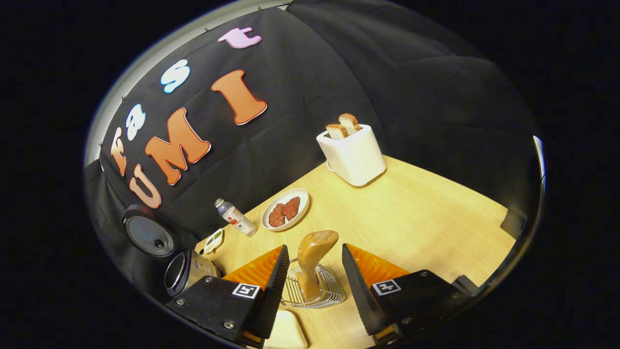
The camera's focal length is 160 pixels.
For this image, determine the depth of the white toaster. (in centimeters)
38.2
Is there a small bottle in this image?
yes
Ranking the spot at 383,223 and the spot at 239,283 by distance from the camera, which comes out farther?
spot at 383,223
